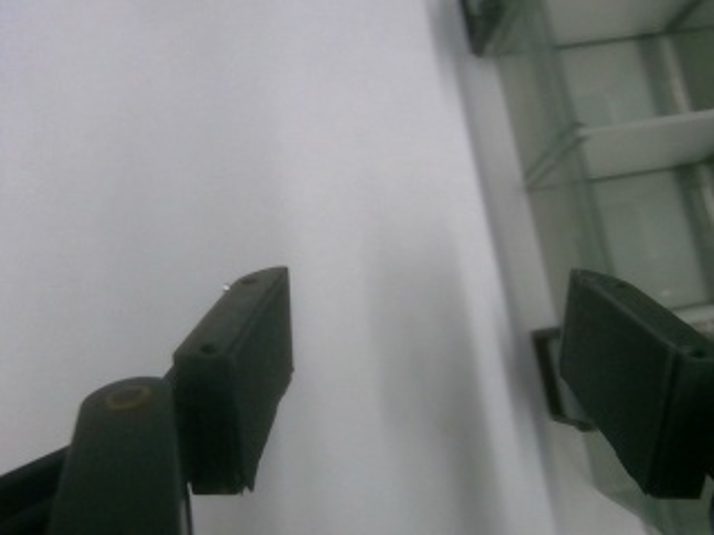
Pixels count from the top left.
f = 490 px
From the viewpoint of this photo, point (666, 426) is 65 millimetres away.
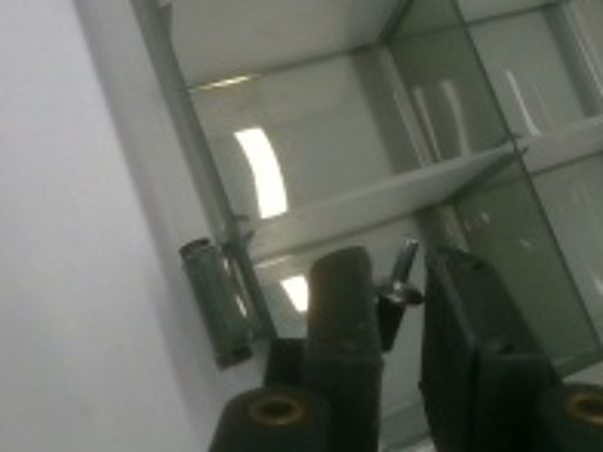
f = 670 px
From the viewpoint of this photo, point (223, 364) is 141 millimetres away.
